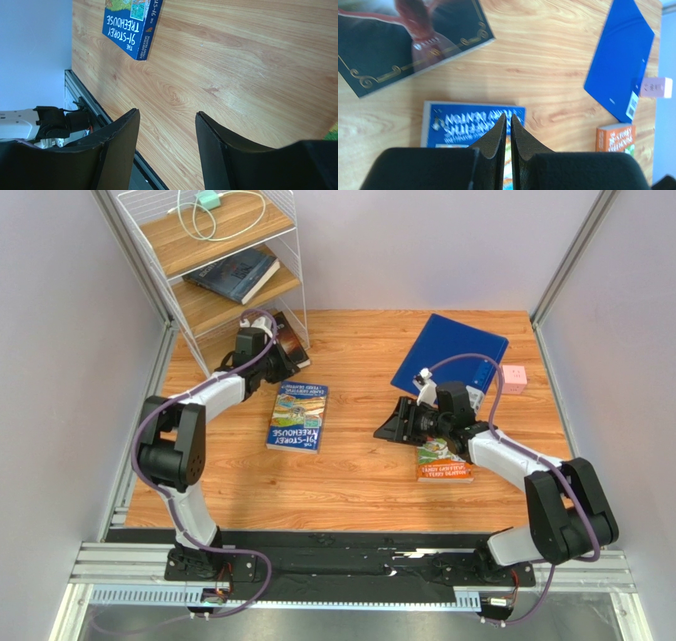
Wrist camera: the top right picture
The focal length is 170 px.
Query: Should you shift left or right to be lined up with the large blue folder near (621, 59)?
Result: right
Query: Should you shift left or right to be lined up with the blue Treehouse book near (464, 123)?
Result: left
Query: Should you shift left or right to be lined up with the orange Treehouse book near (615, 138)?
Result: right
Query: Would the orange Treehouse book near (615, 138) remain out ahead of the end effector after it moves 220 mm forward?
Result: no
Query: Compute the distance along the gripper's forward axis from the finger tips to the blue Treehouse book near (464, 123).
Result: 1.9 cm
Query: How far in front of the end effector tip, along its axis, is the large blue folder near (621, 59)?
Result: 27.5 cm
